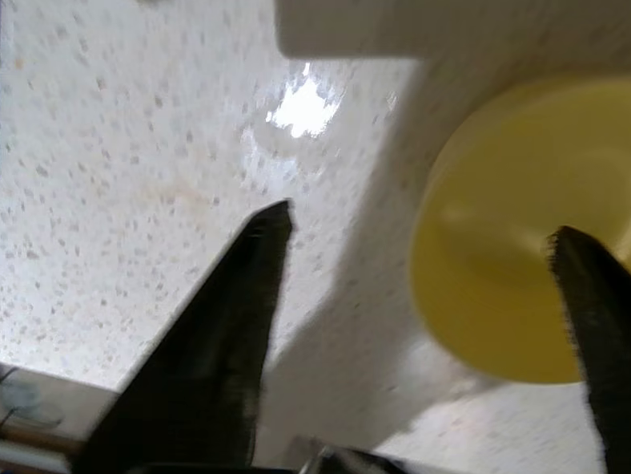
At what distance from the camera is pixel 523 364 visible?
0.197m

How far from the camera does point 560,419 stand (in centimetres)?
29.0

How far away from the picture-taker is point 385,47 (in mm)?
192

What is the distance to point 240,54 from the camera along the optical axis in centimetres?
20.3

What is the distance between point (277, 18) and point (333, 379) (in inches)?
7.36

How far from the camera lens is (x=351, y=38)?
19.2 centimetres

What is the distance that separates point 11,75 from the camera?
21.4 cm

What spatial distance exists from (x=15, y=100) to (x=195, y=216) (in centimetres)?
8.1

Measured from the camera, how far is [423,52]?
0.191 meters

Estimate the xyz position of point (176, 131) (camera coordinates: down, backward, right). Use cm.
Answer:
(-4.3, -22.2, -5.6)

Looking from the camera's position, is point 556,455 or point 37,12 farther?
point 556,455

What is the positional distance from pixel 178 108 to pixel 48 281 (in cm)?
11.3

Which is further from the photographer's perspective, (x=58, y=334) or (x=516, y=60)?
(x=58, y=334)

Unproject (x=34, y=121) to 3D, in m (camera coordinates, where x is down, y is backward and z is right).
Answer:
(-0.046, -0.222, -0.112)

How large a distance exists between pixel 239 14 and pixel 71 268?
0.144 m

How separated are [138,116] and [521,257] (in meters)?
0.169

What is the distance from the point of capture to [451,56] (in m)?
0.190

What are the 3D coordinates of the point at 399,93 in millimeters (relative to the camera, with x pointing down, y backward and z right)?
(-56, -201, 33)

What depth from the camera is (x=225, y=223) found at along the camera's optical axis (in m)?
0.242

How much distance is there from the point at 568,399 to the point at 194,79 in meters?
0.255
